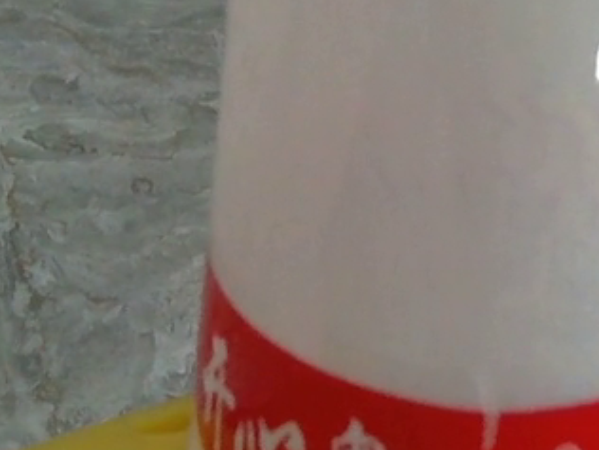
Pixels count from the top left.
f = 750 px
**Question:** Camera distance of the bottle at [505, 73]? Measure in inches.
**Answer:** 1.8

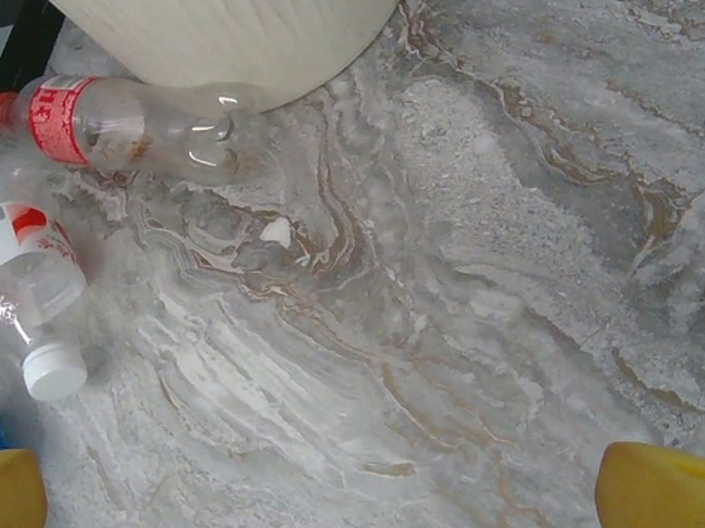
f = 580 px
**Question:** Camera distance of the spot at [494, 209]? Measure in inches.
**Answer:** 12.0

